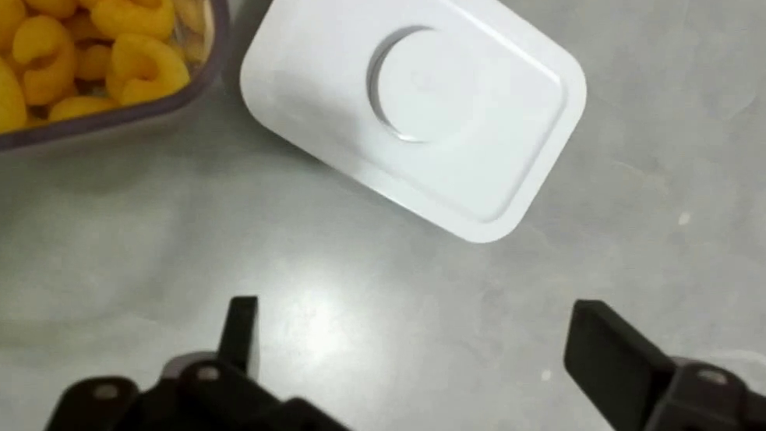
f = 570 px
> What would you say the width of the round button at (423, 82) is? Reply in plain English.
My estimate is 5.8cm.
